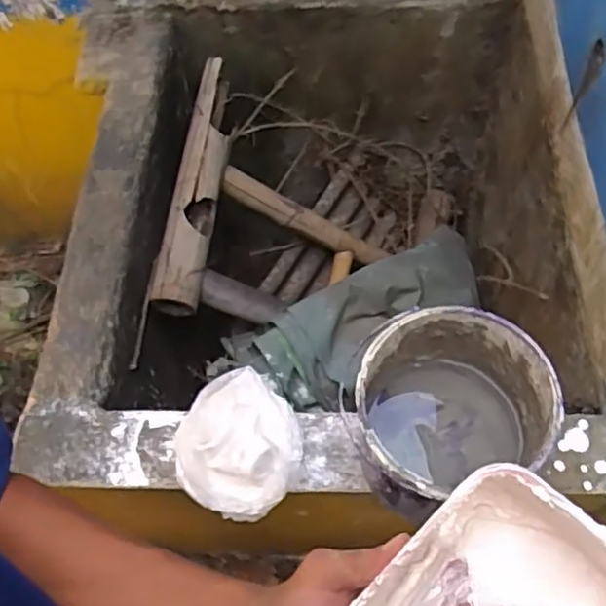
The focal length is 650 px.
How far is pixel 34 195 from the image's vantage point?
1.347 meters

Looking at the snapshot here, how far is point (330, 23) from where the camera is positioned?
120.2 cm

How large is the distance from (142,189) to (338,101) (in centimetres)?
58.4

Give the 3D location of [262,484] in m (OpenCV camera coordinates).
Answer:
(-0.045, 0.200, 0.713)

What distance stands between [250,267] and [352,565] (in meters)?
1.297

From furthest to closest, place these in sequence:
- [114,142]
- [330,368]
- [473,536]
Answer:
[330,368]
[114,142]
[473,536]

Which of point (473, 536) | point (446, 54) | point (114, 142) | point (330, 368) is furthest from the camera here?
point (446, 54)

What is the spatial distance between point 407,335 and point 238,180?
55.9 centimetres

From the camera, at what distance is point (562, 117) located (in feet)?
3.445

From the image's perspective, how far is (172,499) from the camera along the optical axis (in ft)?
2.368

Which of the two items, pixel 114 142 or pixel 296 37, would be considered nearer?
pixel 114 142

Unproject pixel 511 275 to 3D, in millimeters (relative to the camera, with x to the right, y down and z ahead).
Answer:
(376, -50, 1166)

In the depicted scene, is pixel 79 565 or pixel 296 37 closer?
pixel 79 565

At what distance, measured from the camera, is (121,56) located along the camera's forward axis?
1035mm

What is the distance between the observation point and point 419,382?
77.0cm

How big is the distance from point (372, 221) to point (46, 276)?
0.789m

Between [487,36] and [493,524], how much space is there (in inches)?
46.81

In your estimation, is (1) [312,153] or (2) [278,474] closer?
(2) [278,474]

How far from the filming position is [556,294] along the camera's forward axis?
102.0 centimetres

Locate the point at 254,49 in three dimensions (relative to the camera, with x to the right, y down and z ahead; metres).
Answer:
(-0.089, -0.468, 1.194)

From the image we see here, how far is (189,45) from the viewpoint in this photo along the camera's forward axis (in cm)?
111.6

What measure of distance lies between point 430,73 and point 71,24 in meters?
0.711

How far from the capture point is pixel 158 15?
1.065 metres
